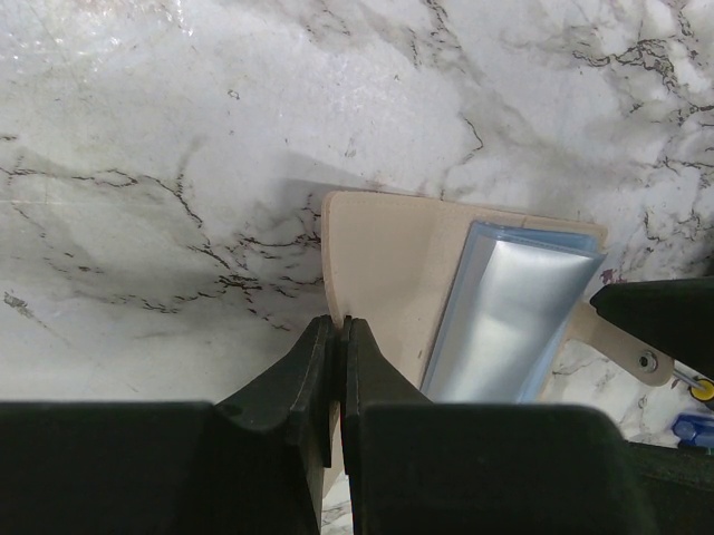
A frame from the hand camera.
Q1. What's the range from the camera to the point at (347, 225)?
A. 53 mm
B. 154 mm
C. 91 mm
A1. B.

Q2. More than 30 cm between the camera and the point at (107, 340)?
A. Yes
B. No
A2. B.

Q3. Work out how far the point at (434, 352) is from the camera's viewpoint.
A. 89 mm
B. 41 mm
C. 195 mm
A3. C.

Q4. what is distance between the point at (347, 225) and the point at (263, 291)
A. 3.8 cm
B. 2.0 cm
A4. A.

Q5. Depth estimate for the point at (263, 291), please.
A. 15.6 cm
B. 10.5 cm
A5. A.

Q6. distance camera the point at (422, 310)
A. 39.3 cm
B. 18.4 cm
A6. B.

